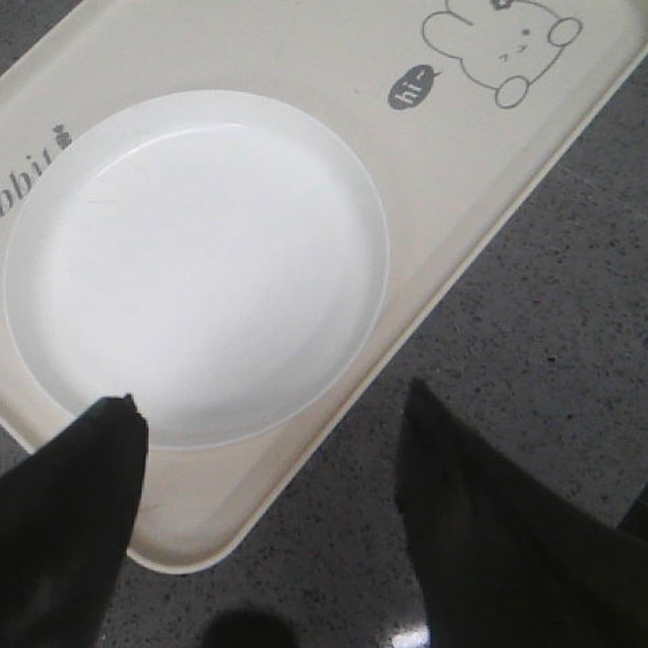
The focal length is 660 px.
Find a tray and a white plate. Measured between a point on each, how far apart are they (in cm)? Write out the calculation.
Tray: at (456, 97), depth: about 35.0 cm
White plate: at (196, 255), depth: about 33.2 cm
Offset across the image: about 15.9 cm
Depth offset = 35.0 - 33.2 = 1.8 cm
Total distance = sqrt(offset across the image^2 + depth offset^2) = sqrt(15.9^2 + 1.8^2) = 16.0 cm
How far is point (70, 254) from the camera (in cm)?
33.9
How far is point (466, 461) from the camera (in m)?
0.09
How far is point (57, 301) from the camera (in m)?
0.33
